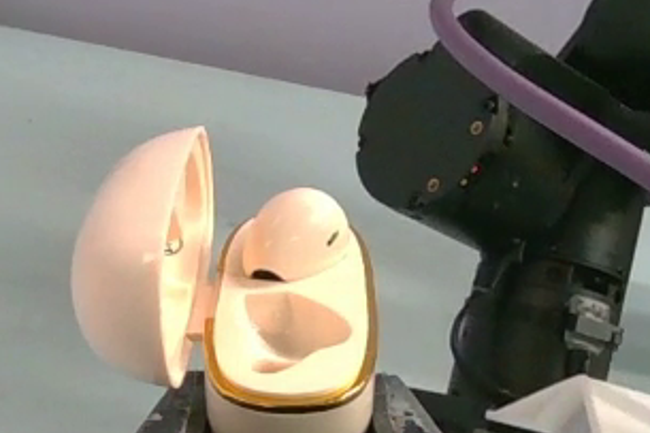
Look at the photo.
Prompt: Looking at this photo, what's the depth of the cream-white charging case? A rough figure will do.
Response: About 5 inches

Prompt: Looking at this photo, what's the depth of the cream-white earbud near column 299, row 233? A rough figure will do.
Response: About 5 inches

